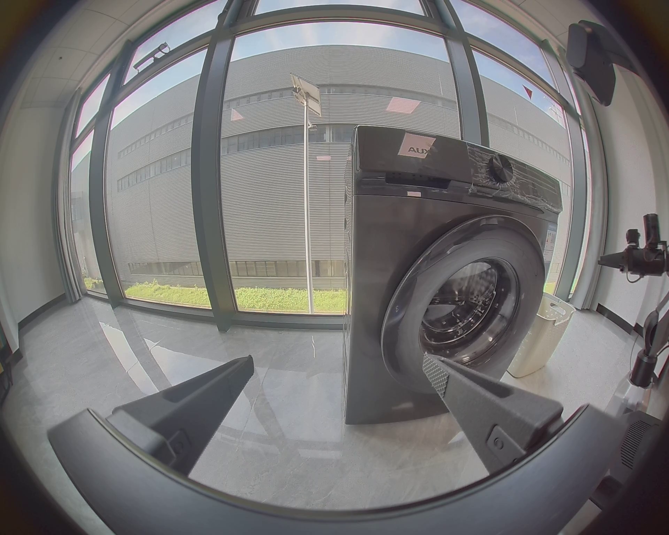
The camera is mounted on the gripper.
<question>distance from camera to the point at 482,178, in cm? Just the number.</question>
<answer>26</answer>
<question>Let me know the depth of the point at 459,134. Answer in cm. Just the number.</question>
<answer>76</answer>
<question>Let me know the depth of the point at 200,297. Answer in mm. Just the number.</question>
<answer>1101</answer>
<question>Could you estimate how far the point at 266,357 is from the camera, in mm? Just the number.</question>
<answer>820</answer>
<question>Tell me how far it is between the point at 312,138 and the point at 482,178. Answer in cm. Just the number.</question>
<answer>82</answer>
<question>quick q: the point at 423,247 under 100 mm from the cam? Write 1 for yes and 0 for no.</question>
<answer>0</answer>
